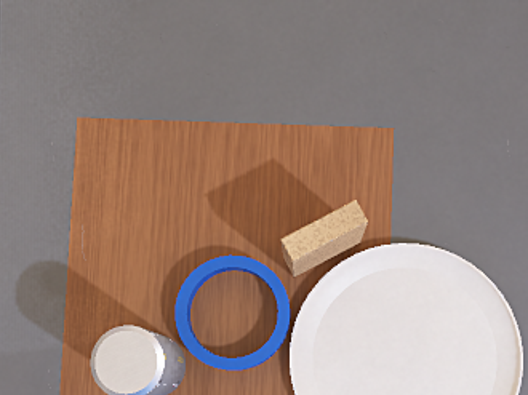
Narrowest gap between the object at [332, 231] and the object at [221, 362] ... 0.5 inches
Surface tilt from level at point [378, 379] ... 0°
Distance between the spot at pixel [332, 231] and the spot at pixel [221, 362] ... 6.1 inches
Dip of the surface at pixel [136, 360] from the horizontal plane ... 0°
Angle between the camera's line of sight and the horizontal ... 78°
